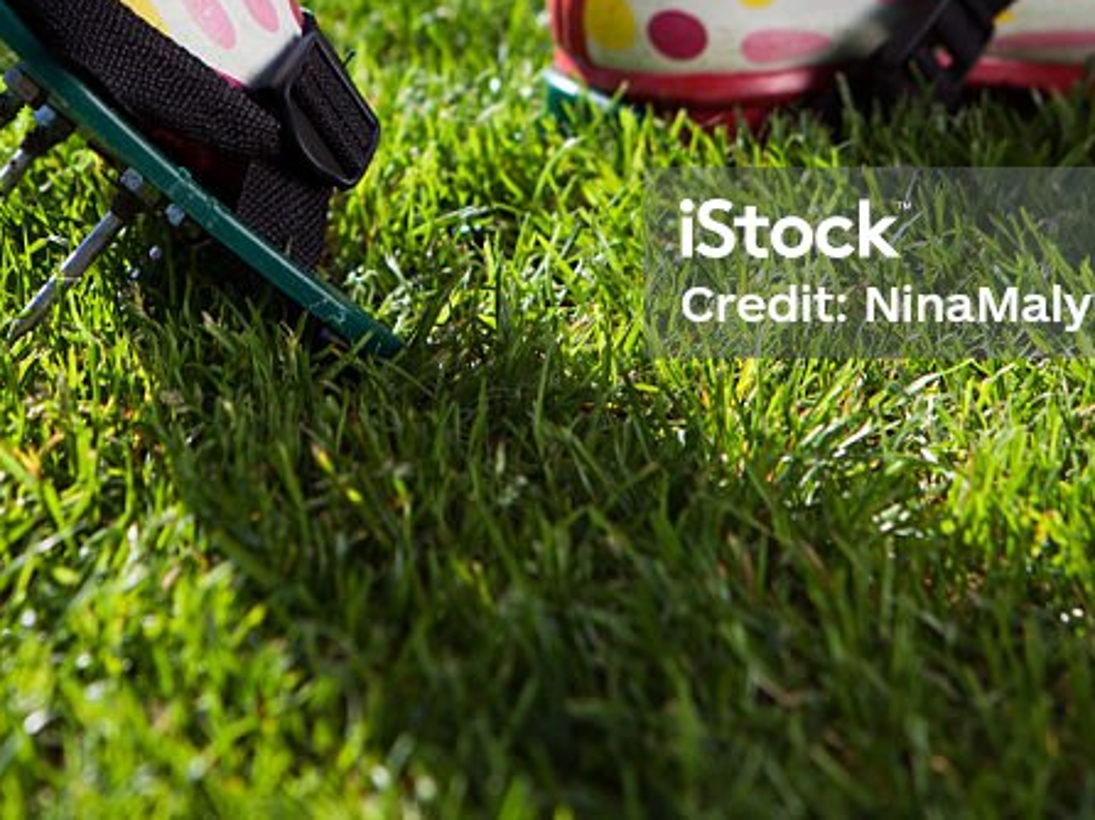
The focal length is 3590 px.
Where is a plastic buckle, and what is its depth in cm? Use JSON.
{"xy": [322, 109], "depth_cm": 84.6}
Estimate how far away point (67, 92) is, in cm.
79.4
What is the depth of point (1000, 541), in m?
0.771
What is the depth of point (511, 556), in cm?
75.6
